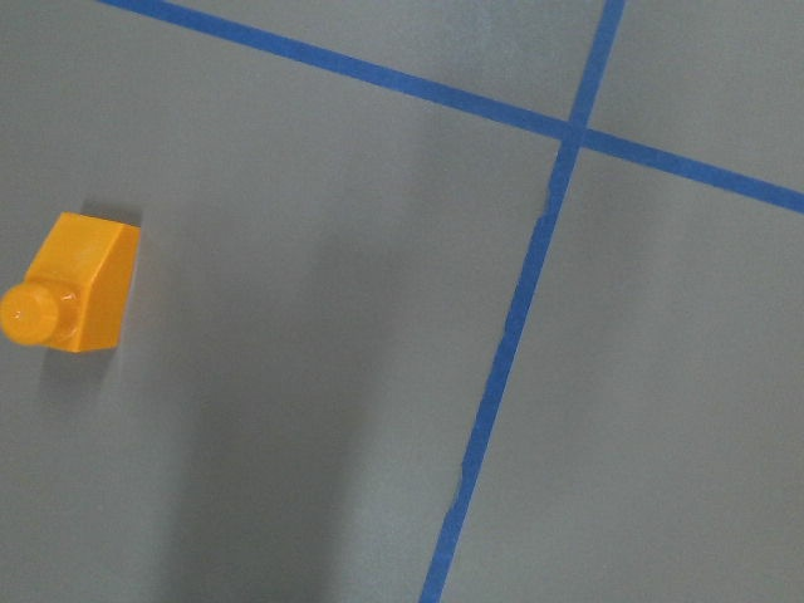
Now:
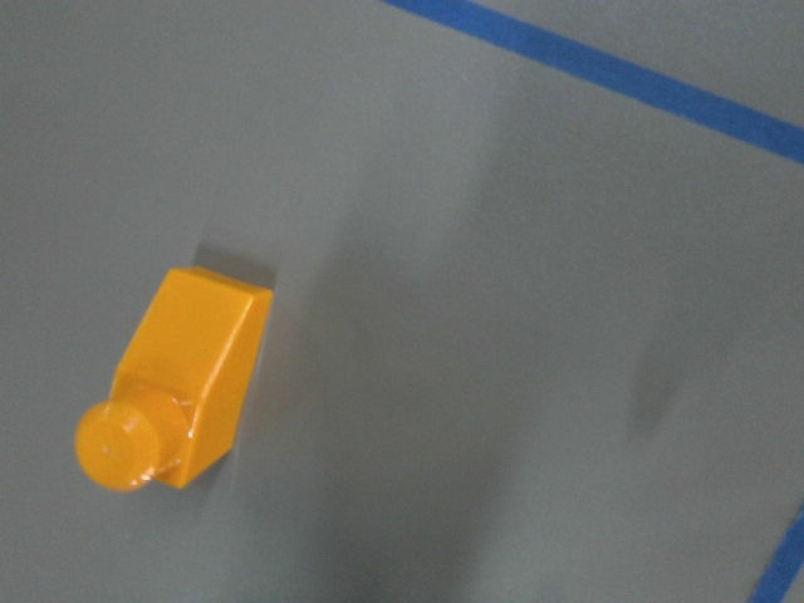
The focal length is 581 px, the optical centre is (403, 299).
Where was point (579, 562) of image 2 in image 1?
[371, 391]
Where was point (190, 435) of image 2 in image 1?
[81, 313]
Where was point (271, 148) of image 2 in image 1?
[133, 130]
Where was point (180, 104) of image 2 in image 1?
[65, 105]
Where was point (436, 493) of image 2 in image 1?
[269, 357]
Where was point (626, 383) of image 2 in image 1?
[385, 264]
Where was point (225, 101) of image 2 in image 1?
[98, 100]
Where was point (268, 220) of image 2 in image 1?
[133, 178]
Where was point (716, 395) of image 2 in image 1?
[442, 264]
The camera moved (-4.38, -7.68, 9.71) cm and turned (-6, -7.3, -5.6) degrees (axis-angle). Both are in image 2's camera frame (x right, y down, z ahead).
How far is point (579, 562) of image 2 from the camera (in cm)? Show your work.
Same point in image 1: (371, 391)
Lens distortion: small
Corrected for the turn = (371, 391) rotated by (6, 7.3, 5.6) degrees = (439, 330)
Shift in y = 330 - 562 = -232 px
Pixels from centre = 330 - 299 = 31 px
Depth = (focal length × move down - pixels from centre × move ahead) / shift = (581 × (-7.68) - 31 × 9.71) / (-232) = (-4462.08 - 301.01) / (-232) = -4763.09 / (-232) = 20.5 cm
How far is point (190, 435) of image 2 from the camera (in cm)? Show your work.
Same point in image 1: (81, 313)
Lens distortion: small
Corrected for the turn = (81, 313) rotated by (6, 7.3, 5.6) degrees = (173, 227)
Shift in y = 227 - 435 = -208 px
Pixels from centre = 227 - 299 = -72 px
Depth = (focal length × move down - pixels from centre × move ahead) / shift = (581 × (-7.68) - (-72) × 9.71) / (-208) = (-4462.08 - (-699.12)) / (-208) = -3762.96 / (-208) = 18.1 cm
